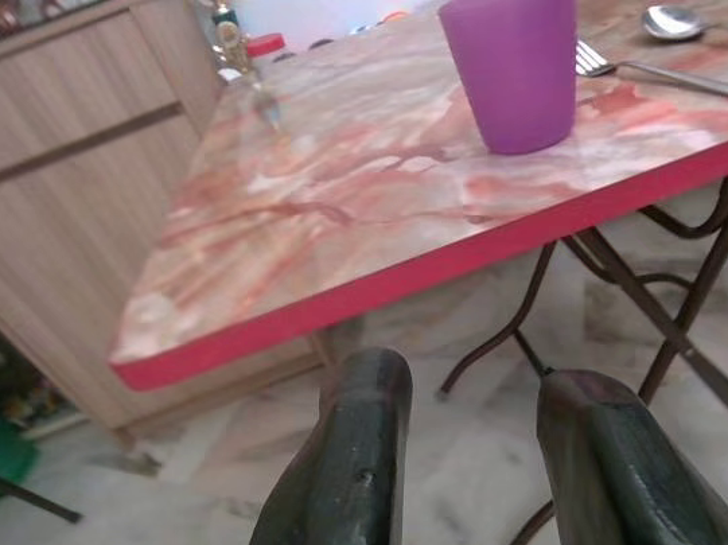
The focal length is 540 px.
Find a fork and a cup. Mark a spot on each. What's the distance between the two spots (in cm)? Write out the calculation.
Fork: at (689, 81), depth ~ 32.3 cm
Cup: at (513, 67), depth ~ 28.1 cm
Gap across the image ~ 11.5 cm
Depth gap = 32.3 - 28.1 = 4.2 cm
Total distance = sqrt(gap across the image**2 + depth gap**2) = sqrt(11.5**2 + 4.2**2) = 12.2 cm
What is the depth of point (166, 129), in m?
0.99
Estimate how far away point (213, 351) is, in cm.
26.9
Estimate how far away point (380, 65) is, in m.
0.66
